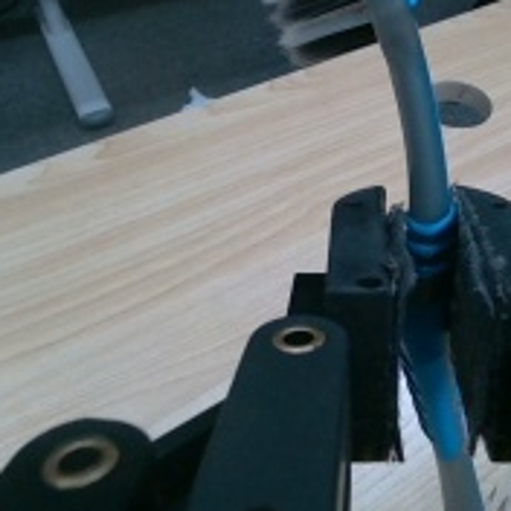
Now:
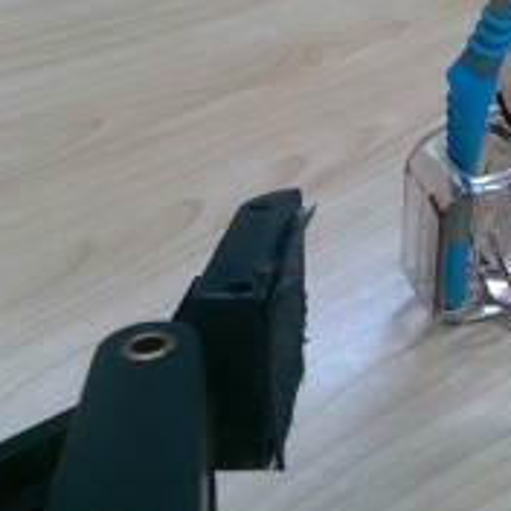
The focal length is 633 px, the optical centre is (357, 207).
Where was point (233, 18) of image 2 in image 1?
[231, 274]
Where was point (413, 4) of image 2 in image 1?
hidden
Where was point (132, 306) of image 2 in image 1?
out of view
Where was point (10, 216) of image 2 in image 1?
out of view
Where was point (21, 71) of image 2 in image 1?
[18, 359]
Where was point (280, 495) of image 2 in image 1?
out of view
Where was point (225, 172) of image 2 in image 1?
hidden
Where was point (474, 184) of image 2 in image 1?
out of view
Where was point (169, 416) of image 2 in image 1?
on the gripper
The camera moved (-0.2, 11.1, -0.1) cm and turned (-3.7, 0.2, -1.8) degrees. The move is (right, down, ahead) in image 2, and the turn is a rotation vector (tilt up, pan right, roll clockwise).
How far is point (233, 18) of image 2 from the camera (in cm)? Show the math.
Match in image 1: (231, 274)
Lens distortion: small
Without the rotation = (231, 274) rotated by (3.7, -0.2, 1.8) degrees = (228, 229)
Parallax in y = 229 − 18 = 211 px
Pixels from centre = 229 − 207 = 22 px
Depth = (focal length × move down − pixels from centre × move ahead) ÷ parallax = (633 × 11.1 − 22 × (-0.1)) ÷ 211 = (7026.3 − (-2.2)) ÷ 211 = 7028.5 ÷ 211 = 33.3 cm
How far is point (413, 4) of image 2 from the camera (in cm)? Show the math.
Match in image 1: hidden, so can't triangulate
Depth ≈ 34.9 cm
